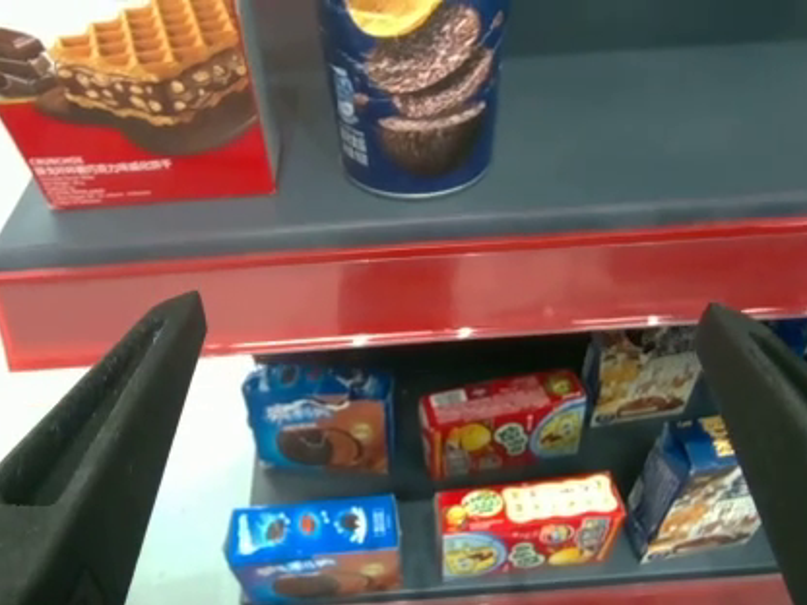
(1) I want to know how far the can located at [410, 49] is from the camera. I need it in cm. Roughly is fine. Just the number.
Solution: 21
(2) Figure out the length of the red box located at [544, 522]. I need it in cm. Roughly is fine. Just the number.
Solution: 14
(3) How long is the red carton located at [505, 423], as best you can tell? I need it in cm. Roughly is fine. Just the number.
Solution: 14
(4) Give the 3D distance separating the red box located at [544, 522] and the red carton located at [505, 423]. I need it in cm. Roughly is fine. Just the number.
Solution: 10
(5) How far is the red carton located at [505, 423] from where the picture was taken? I need it in cm. Roughly is fine. Just the number.
Solution: 56
